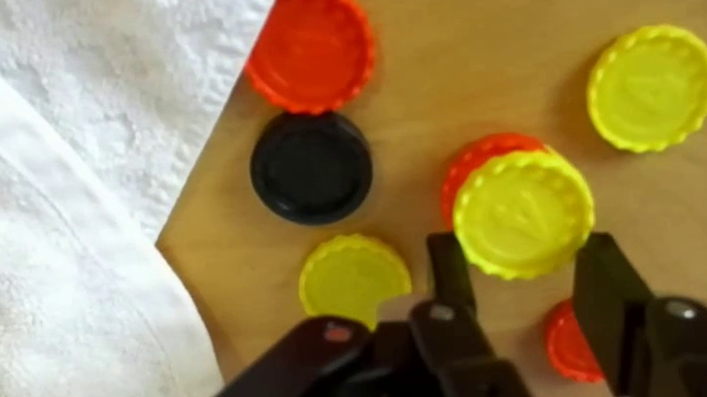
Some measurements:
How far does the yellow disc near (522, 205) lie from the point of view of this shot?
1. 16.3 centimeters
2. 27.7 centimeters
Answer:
1. 16.3 centimeters
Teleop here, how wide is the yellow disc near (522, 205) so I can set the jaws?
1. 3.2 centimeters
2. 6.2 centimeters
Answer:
1. 3.2 centimeters
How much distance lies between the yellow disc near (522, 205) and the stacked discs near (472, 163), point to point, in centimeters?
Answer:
1.8 centimeters
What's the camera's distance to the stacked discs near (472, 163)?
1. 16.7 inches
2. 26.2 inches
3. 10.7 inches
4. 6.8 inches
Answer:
4. 6.8 inches
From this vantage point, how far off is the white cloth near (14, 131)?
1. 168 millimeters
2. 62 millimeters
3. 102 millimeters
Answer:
1. 168 millimeters
